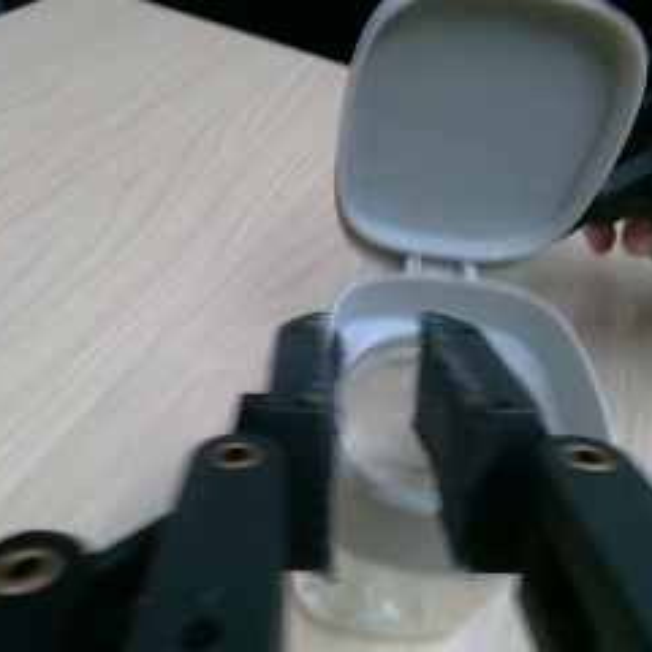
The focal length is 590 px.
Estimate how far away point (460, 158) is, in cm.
16.5
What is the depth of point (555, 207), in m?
0.174
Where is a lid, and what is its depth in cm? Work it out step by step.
Position in the image: (498, 82)
Endpoints: (340, 131), (626, 131)
Size in the image = 626 - 340 = 286 px
Physical size ≈ 7.4 cm
Distance = focal length × physical size / size in the image = 590 × 7.4 / 286 = 15.3 cm
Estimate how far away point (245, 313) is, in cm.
29.6
